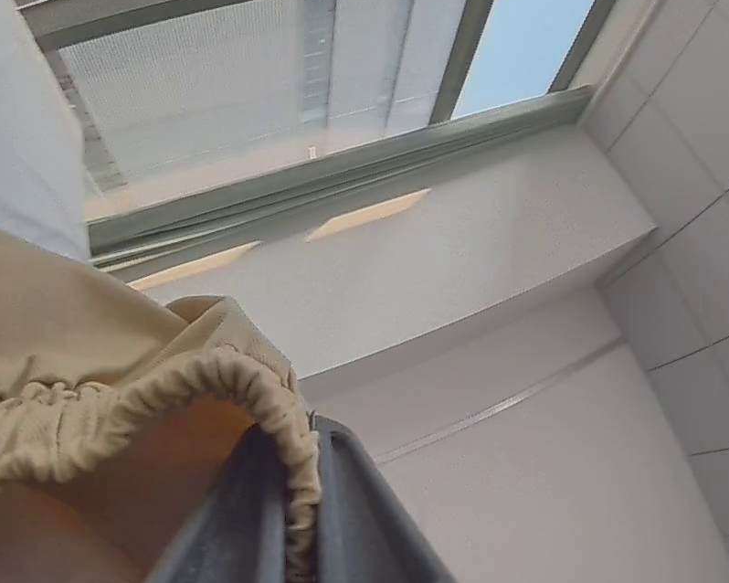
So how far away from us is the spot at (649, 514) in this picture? 268.8 centimetres
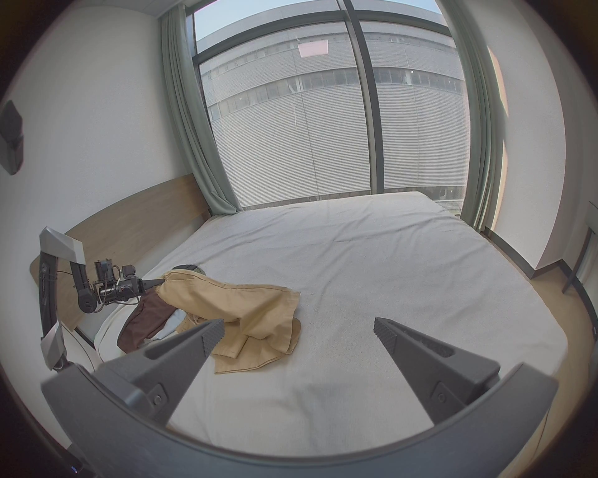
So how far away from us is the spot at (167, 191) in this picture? 103.6 centimetres
